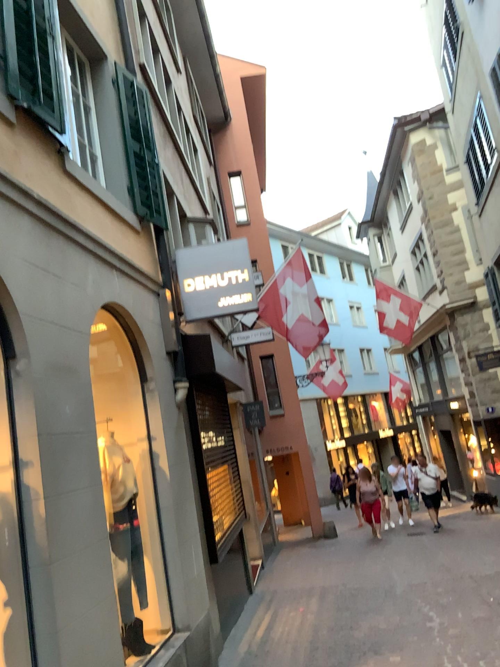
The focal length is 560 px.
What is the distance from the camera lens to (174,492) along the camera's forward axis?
15.8 ft

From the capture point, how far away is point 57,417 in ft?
10.1

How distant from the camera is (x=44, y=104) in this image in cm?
359

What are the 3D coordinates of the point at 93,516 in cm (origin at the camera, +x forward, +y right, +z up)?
(328, -91, -111)

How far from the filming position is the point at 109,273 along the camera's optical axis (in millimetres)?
4336

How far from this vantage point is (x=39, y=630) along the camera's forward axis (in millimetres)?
2723

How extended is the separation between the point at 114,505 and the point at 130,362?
118 centimetres

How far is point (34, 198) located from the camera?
325 centimetres

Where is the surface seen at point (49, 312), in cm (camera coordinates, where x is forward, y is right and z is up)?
(323, -116, 8)

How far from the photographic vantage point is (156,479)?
473 centimetres

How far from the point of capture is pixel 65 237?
3.61m

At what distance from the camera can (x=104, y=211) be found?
4.49 m

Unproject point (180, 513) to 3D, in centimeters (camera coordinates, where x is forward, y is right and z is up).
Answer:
(480, -59, -161)

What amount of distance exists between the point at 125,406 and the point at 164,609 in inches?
64.1

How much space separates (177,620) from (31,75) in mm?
4121
